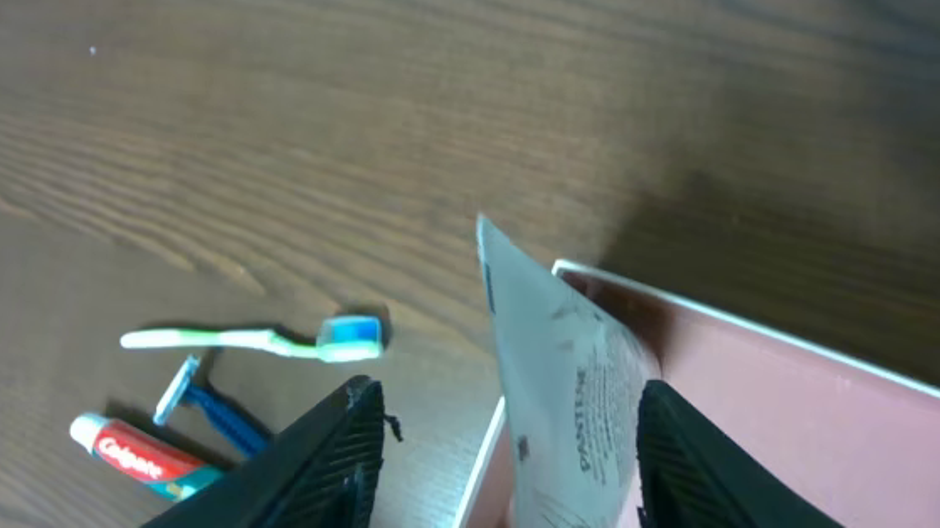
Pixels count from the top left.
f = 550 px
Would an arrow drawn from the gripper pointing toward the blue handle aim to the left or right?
Left.
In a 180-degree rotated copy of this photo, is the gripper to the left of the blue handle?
Yes.
